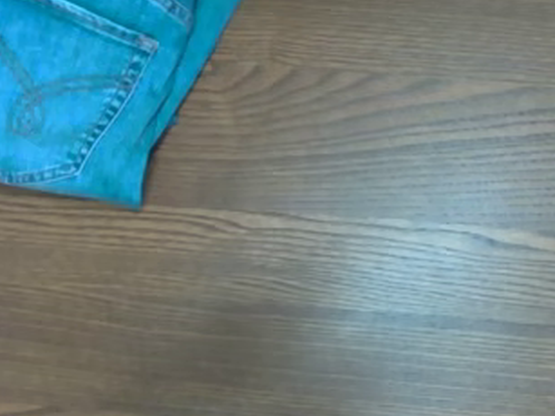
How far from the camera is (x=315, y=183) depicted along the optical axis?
1.543ft

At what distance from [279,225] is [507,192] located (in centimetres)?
18.3

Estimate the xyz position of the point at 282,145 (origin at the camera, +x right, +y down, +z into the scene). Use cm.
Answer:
(0.5, -4.9, 47.8)

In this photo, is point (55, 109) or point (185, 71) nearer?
point (55, 109)

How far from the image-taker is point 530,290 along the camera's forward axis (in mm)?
440

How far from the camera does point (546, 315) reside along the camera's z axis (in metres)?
0.435

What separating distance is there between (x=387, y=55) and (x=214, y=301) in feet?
0.797

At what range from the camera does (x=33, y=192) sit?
490 millimetres

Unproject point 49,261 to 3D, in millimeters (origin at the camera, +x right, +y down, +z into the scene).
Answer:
(-178, 43, 478)

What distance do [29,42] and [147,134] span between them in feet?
0.336

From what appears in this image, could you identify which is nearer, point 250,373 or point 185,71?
point 250,373

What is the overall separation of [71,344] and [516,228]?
0.359m

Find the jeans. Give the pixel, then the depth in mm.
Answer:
(42,69), 447 mm

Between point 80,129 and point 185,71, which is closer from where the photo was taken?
point 80,129

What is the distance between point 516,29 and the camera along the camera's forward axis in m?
0.478

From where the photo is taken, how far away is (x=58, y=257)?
47.8 centimetres

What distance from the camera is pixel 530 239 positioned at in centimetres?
44.7

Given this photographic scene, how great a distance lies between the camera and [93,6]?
44.9 centimetres
